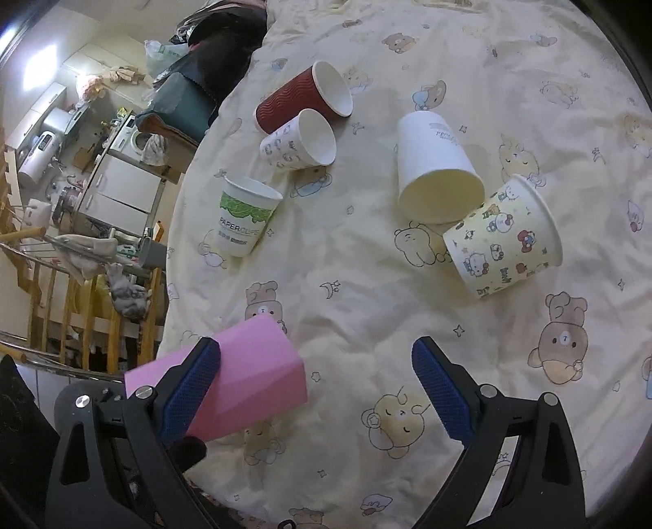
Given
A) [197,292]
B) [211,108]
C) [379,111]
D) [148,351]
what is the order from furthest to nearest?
[148,351] > [211,108] > [197,292] > [379,111]

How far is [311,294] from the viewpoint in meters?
0.24

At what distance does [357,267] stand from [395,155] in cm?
12.4

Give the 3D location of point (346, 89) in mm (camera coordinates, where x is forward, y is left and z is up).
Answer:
(283, -43, 256)

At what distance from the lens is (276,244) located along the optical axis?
286 millimetres

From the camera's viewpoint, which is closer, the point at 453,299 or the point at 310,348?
the point at 453,299

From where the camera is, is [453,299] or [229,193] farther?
[229,193]

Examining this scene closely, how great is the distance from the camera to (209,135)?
16.66 inches

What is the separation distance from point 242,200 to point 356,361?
0.20 meters

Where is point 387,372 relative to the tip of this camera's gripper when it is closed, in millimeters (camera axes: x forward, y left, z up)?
(54, -56, -45)

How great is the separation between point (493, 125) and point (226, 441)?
443 mm

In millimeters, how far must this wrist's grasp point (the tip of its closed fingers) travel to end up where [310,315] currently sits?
109

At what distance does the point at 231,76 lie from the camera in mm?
563

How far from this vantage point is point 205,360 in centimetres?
9.9

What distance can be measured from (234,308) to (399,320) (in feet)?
0.65

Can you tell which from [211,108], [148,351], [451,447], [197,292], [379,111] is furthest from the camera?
[148,351]

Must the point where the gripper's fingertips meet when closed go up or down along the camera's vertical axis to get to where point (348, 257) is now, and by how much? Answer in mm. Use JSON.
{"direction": "up", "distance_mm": 49}

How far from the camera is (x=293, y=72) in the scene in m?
0.38

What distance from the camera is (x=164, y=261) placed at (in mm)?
1412

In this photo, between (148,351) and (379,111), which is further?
(148,351)

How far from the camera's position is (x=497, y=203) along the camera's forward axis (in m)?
0.12

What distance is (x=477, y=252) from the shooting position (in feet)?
0.42

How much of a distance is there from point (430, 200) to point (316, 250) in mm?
127

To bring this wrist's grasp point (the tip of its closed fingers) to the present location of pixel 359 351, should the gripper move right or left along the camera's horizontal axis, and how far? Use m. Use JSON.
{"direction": "right", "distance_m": 0.036}

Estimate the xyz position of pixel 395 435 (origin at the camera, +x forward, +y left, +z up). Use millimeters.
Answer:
(154, -61, -126)

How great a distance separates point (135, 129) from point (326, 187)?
9.840 feet

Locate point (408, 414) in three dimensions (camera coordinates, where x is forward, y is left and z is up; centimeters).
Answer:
(15.7, -7.0, -10.9)
